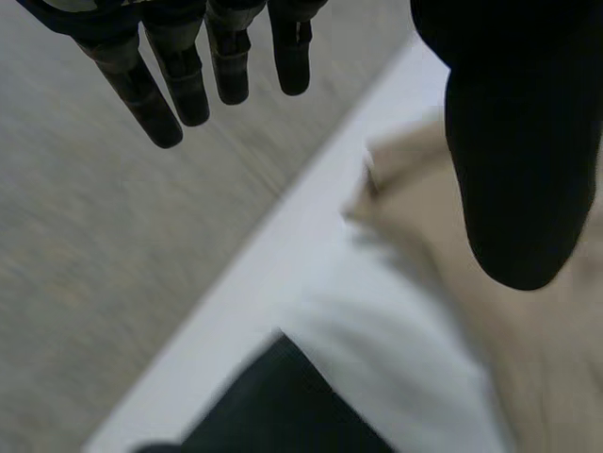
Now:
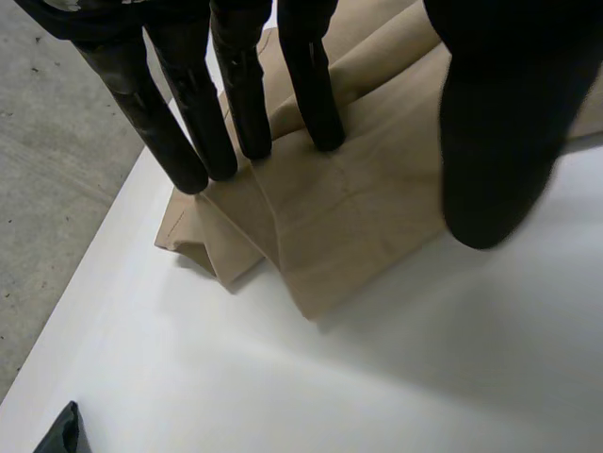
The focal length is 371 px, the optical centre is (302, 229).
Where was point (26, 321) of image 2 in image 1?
[206, 270]
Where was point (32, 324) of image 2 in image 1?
[209, 273]
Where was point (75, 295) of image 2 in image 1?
[252, 259]
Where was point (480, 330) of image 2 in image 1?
out of view
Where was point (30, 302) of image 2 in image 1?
[212, 256]
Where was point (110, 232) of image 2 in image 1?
[284, 218]
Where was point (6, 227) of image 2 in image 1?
[211, 197]
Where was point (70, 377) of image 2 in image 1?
[264, 314]
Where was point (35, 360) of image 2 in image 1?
[214, 300]
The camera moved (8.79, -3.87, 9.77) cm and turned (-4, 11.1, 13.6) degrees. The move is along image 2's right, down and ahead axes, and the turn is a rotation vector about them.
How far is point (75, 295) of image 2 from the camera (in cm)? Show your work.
Match in image 1: (252, 259)
Lens distortion: small
With the camera's turn undone = (252, 259) rotated by (4, -11.1, -13.6) degrees = (183, 254)
Parallax in x = 183 - 75 = 108 px
Pixels from centre = 183 - 302 = -119 px
Depth = (focal length × move right - pixels from centre × move ahead) / parallax = (371 × 8.79 - (-119) × 9.77) / 108 = (3261.09 - (-1162.63)) / 108 = 4423.72 / 108 = 41.0 cm
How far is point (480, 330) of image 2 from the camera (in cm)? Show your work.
Match in image 1: out of view, so can't triangulate
Depth ≈ 11.1 cm
